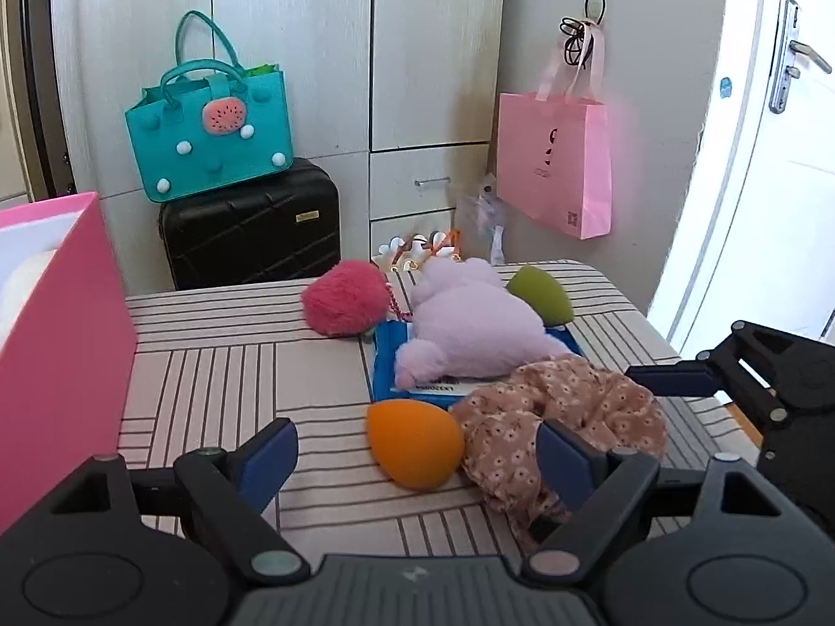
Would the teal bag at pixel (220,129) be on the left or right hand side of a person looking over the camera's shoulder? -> Left.
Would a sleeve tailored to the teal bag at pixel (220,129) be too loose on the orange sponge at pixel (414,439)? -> Yes.
